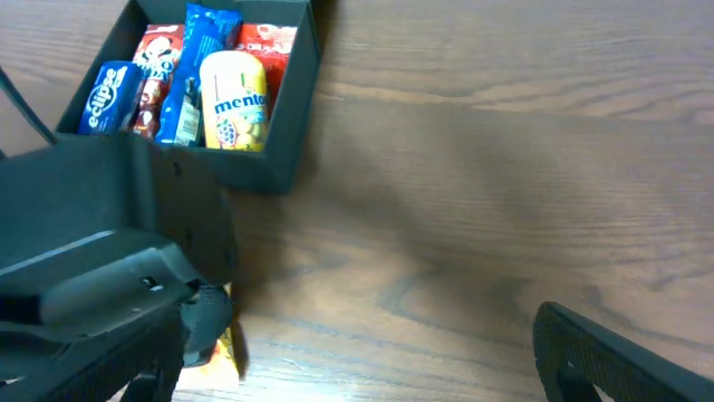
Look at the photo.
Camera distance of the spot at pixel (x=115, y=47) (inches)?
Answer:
14.3 inches from the camera.
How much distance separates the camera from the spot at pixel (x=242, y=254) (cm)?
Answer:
Looks like 33.8 centimetres.
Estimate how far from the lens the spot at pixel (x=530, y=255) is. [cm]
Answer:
Looks like 32.1 centimetres.
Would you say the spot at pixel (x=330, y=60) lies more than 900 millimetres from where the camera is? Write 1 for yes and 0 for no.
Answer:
0
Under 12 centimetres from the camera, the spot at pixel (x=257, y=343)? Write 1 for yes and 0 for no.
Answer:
0
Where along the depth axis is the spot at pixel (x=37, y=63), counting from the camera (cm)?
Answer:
I'd estimate 45.7 centimetres.
